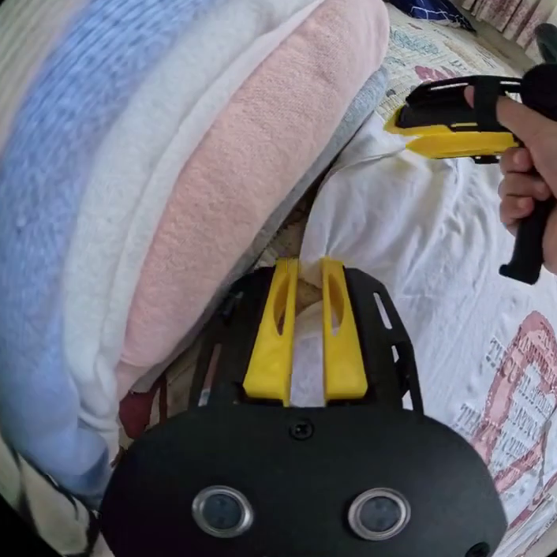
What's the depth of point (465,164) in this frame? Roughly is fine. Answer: roughly 8 in
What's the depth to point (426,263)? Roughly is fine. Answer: roughly 7 in
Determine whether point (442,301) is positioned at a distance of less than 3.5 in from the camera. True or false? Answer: false
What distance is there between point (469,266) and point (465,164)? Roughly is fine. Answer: roughly 6 in
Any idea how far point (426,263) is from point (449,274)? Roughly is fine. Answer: roughly 1 in
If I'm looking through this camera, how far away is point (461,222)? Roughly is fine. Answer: roughly 7 in
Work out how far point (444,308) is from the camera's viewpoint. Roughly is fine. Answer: roughly 7 in
